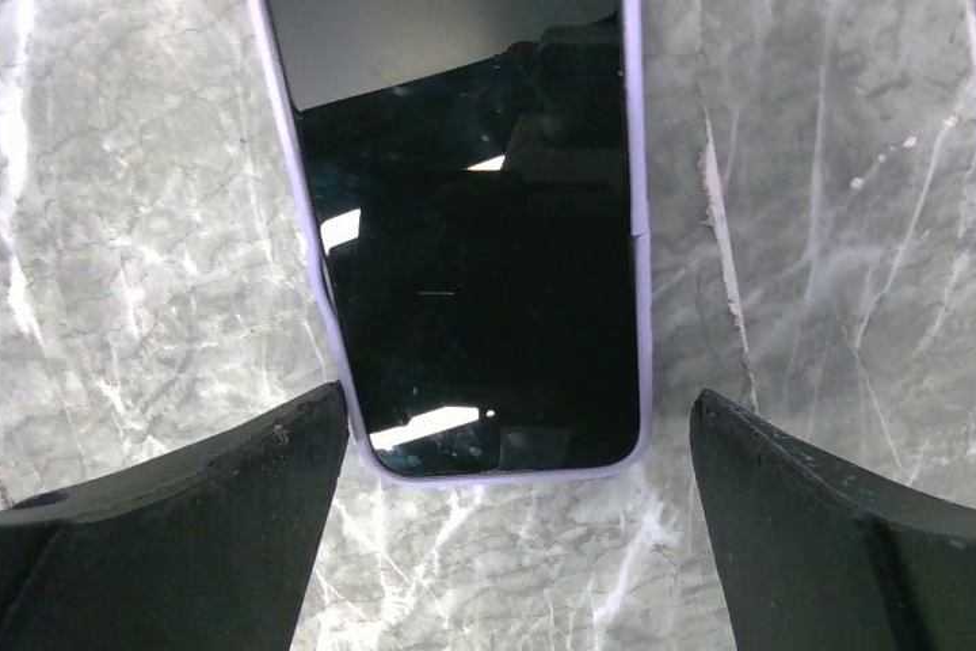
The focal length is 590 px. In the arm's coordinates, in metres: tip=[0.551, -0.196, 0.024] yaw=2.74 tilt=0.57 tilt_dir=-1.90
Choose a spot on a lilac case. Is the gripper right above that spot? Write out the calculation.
Lilac case: pixel (629, 75)
Spot straight below the gripper: (518, 397)
Error right in the image ≈ 0.023 m
Error up in the image ≈ 0.075 m
Image right, in the arm's axes = (cos(yaw), sin(yaw)) = (cos(2.74), sin(2.74)) = (-0.920, 0.391)
Image up, in the arm's axes = (-sin(yaw), cos(yaw)) = (-0.391, -0.920)
Move = error right × image right + error up × image up = 0.023 × (-0.920, 0.391) + 0.075 × (-0.391, -0.920) = (-0.050, -0.060) m
Goal = tip + move = (0.551, -0.196) + (-0.050, -0.060) = (0.501, -0.256) m
Length of the move = √((-0.050)² + (-0.060)²) = 0.078 m
Lined up (within 0.02 m)? 0.078 ≥ 0.02, so no
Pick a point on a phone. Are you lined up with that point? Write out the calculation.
Phone: pixel (457, 107)
Spot straight below the gripper: (518, 397)
Error right in the image ≈ -0.012 m
Error up in the image ≈ 0.069 m
Image right, in the arm's axes = (cos(yaw), sin(yaw)) = (cos(2.74), sin(2.74)) = (-0.920, 0.391)
Image up, in the arm's axes = (-sin(yaw), cos(yaw)) = (-0.391, -0.920)
Move = error right × image right + error up × image up = -0.012 × (-0.920, 0.391) + 0.069 × (-0.391, -0.920) = (-0.016, -0.068) m
Goal = tip + move = (0.551, -0.196) + (-0.016, -0.068) = (0.535, -0.264) m
Length of the move = √((-0.016)² + (-0.068)²) = 0.070 m
Lined up (within 0.02 m)? 0.070 ≥ 0.02, so no
